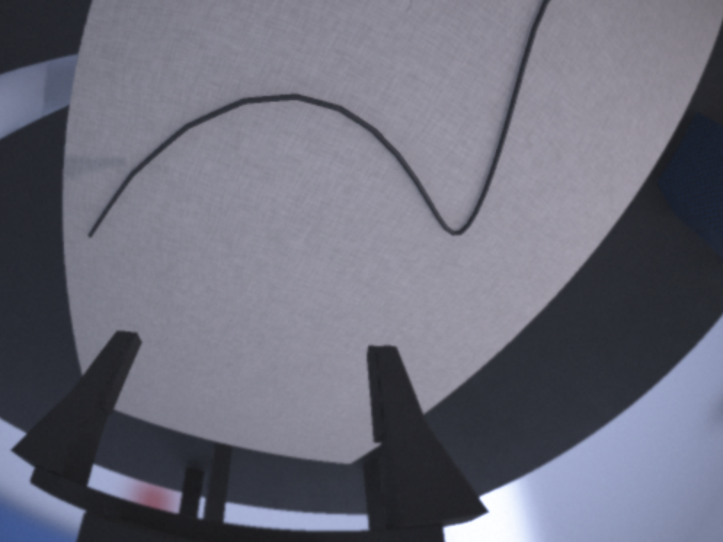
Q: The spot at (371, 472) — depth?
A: The spot at (371, 472) sits about 230 centimeters away.
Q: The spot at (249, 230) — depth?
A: The spot at (249, 230) sits about 26 centimeters away.
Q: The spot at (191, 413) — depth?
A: The spot at (191, 413) sits about 44 centimeters away.
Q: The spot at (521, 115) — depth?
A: The spot at (521, 115) sits about 22 centimeters away.
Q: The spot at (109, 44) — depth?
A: The spot at (109, 44) sits about 15 centimeters away.
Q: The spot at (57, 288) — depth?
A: The spot at (57, 288) sits about 105 centimeters away.
